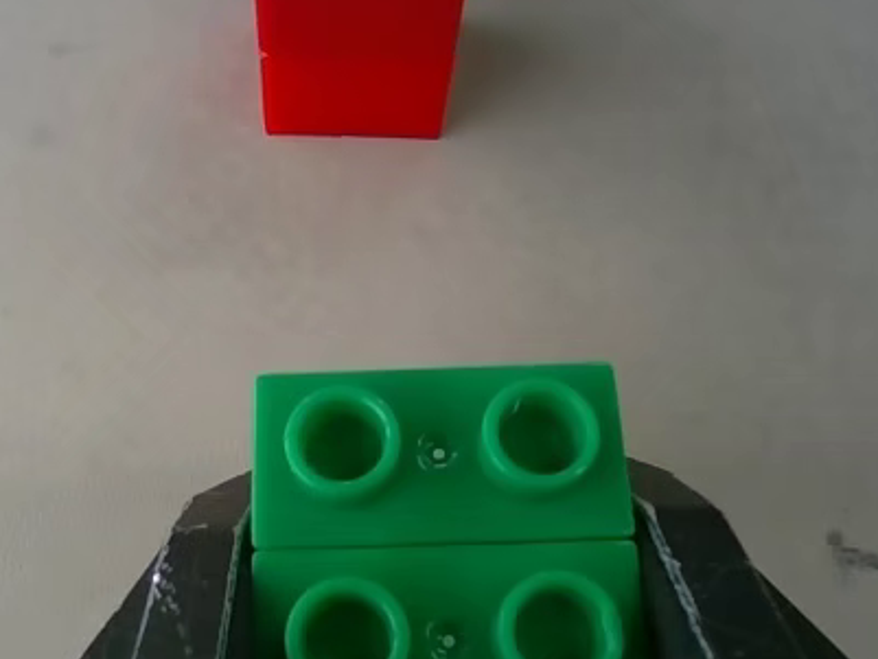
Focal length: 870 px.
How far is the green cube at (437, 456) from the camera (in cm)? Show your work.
Real size ≈ 3.3 cm
Edges: (255, 462), (622, 451)
Size in the image = √((622 - 255)² + (462 - 451)²) = 367 px
Distance = focal length · real size / size in the image = 870 · 3.3 / 367 = 7.8 cm
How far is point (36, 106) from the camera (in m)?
0.153
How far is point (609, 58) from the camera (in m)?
0.157
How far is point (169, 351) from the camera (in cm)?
13.7
